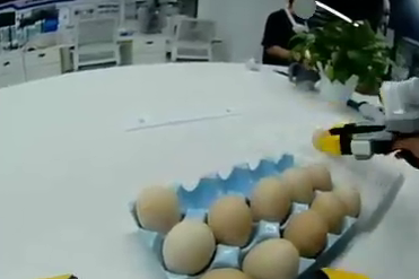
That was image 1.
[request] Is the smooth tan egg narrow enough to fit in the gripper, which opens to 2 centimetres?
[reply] no
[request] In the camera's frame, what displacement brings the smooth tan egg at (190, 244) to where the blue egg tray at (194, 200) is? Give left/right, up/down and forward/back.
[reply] 0.4 centimetres right; 2.1 centimetres up; 8.1 centimetres forward
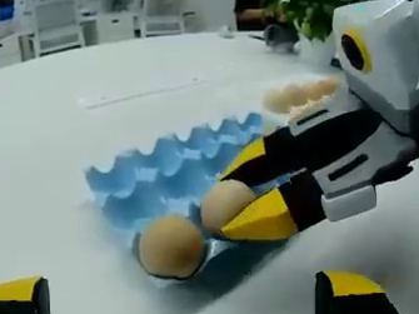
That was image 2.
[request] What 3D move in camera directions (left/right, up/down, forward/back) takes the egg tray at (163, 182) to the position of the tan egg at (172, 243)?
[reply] 1.0 centimetres right; 2.8 centimetres down; 8.3 centimetres back
